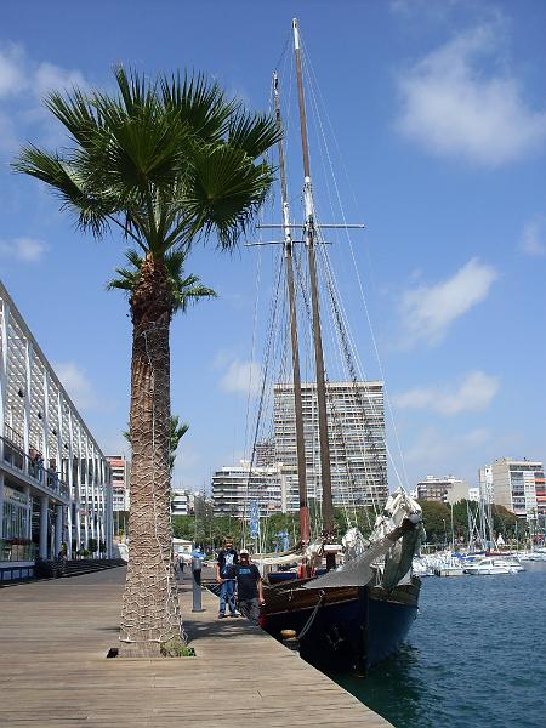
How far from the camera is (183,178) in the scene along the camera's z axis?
1077cm

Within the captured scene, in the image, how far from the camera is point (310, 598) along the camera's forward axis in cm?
1530

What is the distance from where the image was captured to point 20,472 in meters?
33.9

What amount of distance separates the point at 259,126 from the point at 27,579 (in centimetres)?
2984

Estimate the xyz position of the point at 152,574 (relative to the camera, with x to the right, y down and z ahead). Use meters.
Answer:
(-1.62, 2.82, 10.10)

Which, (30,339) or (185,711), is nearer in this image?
(185,711)

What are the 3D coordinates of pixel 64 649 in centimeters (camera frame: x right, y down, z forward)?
(-299, 411, 1083)

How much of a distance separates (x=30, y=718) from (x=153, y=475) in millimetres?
4266

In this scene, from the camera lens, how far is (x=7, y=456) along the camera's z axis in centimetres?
3200

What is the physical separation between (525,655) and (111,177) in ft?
53.3

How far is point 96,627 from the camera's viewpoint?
1389 cm

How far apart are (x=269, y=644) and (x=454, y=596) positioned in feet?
138

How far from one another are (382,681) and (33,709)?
32.6 ft

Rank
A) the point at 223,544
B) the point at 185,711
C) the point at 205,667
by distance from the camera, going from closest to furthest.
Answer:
the point at 185,711 → the point at 205,667 → the point at 223,544

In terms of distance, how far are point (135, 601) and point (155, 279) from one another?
4497 millimetres

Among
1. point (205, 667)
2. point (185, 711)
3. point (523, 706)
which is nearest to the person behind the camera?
point (185, 711)

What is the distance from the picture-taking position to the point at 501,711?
1271 centimetres

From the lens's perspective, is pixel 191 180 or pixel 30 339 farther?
pixel 30 339

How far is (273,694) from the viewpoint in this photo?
7406 millimetres

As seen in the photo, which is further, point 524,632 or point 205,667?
point 524,632

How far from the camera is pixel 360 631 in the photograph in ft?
48.8

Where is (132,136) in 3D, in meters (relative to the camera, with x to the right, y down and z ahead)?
(-1.82, -2.96, 9.81)

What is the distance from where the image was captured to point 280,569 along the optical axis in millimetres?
31422
